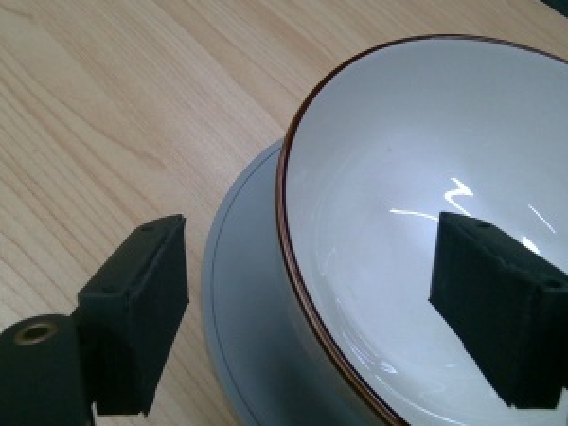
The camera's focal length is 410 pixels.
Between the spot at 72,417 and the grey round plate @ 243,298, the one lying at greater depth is the grey round plate @ 243,298.
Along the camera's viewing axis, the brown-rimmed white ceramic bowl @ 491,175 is 14.3 cm out.
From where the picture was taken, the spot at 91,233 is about 15.5 cm away.
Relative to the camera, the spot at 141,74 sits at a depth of 19.4 cm.
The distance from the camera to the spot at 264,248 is 15.5 cm.
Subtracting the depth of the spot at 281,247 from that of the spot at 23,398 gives -3.7 cm.
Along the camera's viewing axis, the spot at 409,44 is 12.1 cm out.
